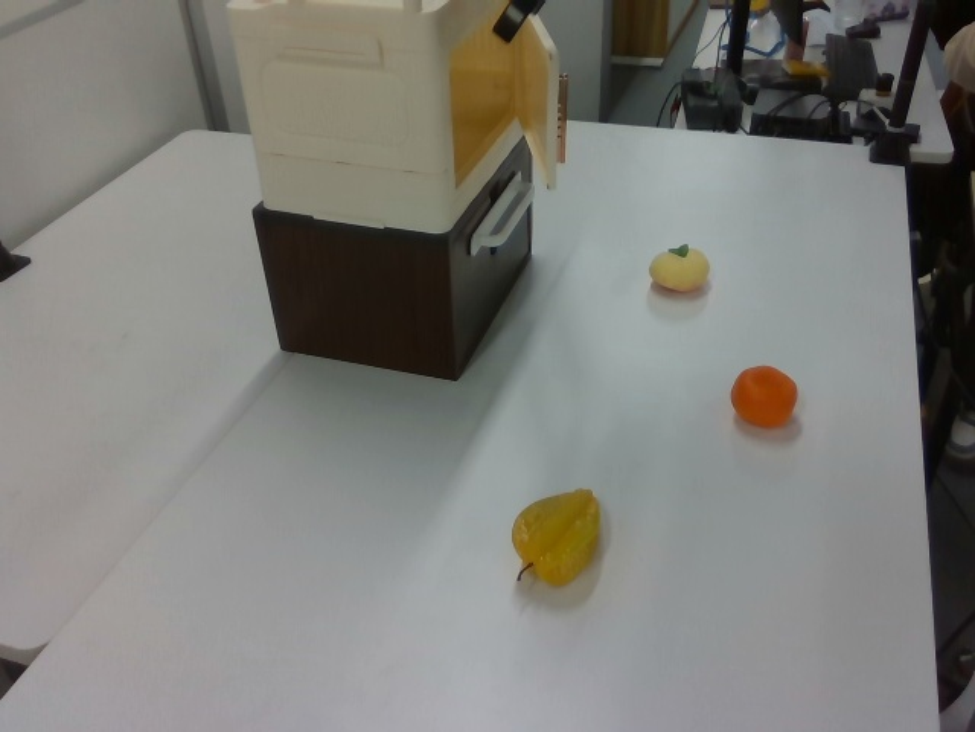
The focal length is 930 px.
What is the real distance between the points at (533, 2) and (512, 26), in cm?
4.3
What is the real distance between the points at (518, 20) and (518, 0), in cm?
3.0
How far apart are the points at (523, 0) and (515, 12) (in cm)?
2.7
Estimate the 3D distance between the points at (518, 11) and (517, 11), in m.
0.002
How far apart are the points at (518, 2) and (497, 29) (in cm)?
4.7
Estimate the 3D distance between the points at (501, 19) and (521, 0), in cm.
4.4
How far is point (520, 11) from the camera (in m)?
0.885
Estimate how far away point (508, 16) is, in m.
0.893
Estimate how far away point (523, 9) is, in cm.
86.9
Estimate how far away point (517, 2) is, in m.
0.865
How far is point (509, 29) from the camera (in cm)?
90.0
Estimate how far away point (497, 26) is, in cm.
90.2
